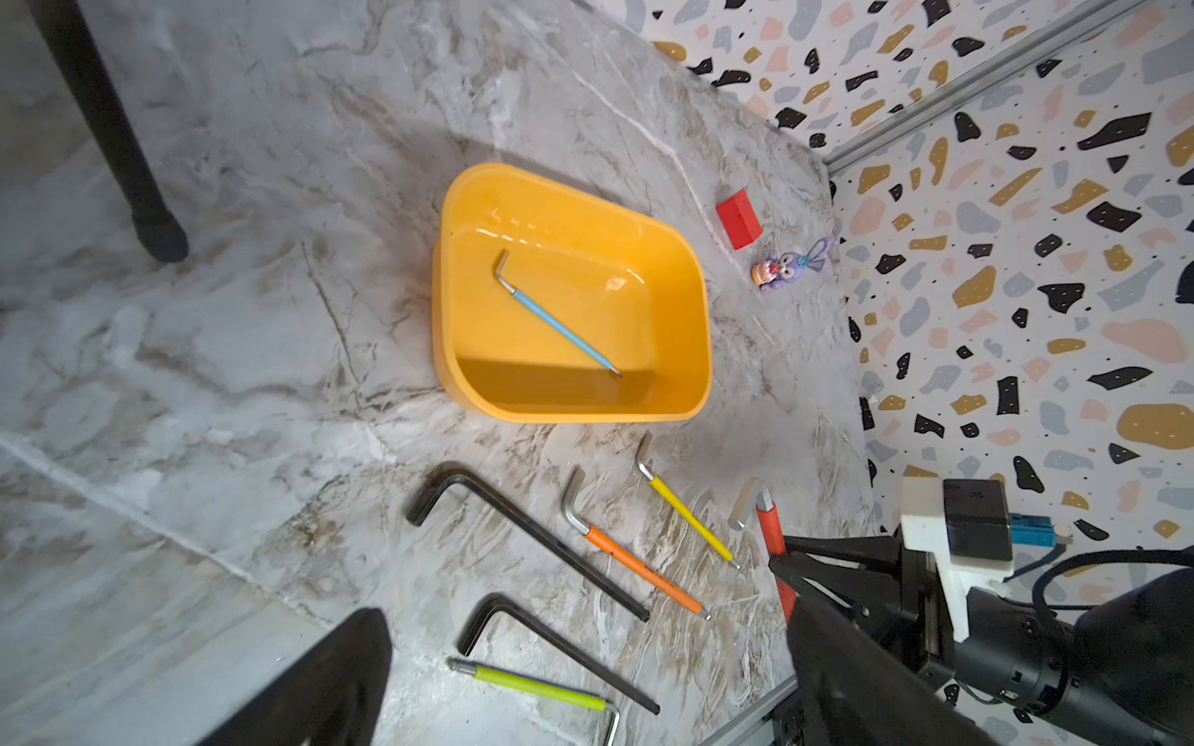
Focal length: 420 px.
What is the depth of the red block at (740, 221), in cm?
48.9
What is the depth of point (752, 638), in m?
0.46
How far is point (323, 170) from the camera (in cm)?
27.3
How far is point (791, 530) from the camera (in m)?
0.53
